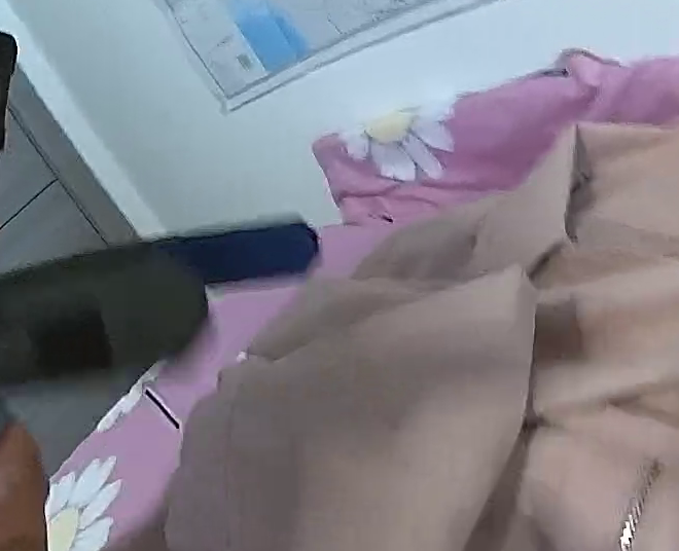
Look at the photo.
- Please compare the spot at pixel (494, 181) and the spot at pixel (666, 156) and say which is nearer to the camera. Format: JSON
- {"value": "spot at pixel (666, 156)"}
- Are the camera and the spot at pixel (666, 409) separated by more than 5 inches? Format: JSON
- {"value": true}
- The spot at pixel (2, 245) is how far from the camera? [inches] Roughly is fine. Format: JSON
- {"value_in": 50}
